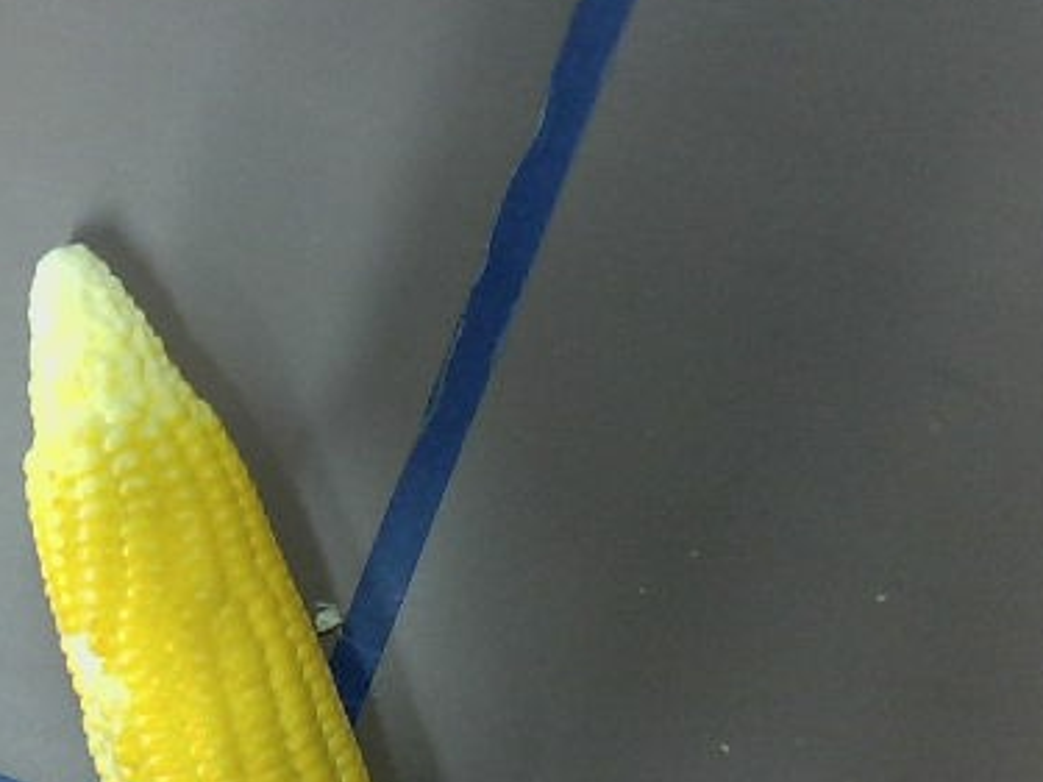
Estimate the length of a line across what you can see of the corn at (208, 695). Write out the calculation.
Actual size ≈ 4.8 cm
Opposite edges: (86, 736), (323, 657)
Size in the image = sqrt((323 - 86)^2 + (736 - 657)^2) = 250 px
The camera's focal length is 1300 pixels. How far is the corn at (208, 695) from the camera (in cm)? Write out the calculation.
Distance from the camera = focal length * actual size / size in the image = 1300 * 4.8 / 250 = 25.0 cm
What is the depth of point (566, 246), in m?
0.270
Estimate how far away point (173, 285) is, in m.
0.274
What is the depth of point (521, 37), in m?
0.262
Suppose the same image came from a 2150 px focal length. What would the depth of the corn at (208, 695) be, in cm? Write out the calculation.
Distance from the camera = focal length * actual size / size in the image = 2150 * 4.8 / 250 = 41.3 cm
